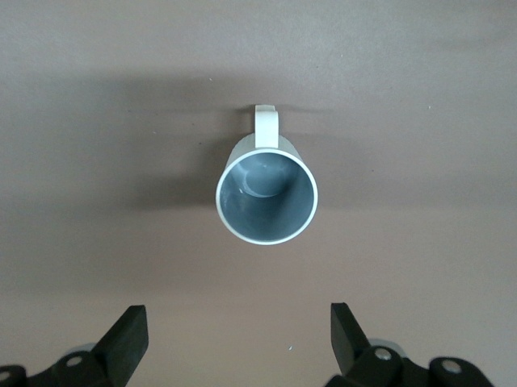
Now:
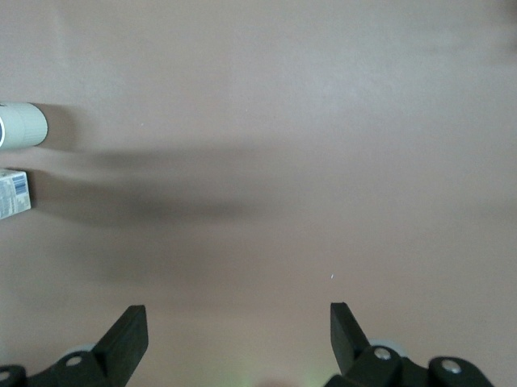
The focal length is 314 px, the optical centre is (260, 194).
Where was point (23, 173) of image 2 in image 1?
out of view
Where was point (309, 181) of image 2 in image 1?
hidden
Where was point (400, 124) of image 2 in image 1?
[387, 155]
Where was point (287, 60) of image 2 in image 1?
[210, 50]
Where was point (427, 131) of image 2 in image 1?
[426, 166]
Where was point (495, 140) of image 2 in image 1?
out of view
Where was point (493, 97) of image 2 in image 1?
out of view
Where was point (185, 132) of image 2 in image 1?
[54, 164]
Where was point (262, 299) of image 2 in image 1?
[195, 374]
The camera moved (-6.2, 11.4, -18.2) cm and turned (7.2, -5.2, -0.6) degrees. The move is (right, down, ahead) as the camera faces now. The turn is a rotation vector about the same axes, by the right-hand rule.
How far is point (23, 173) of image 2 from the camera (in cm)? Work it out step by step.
Match in image 1: out of view, so can't triangulate
Estimated depth ≈ 54.6 cm
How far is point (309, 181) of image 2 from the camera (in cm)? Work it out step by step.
Match in image 1: hidden, so can't triangulate
Estimated depth ≈ 53.8 cm
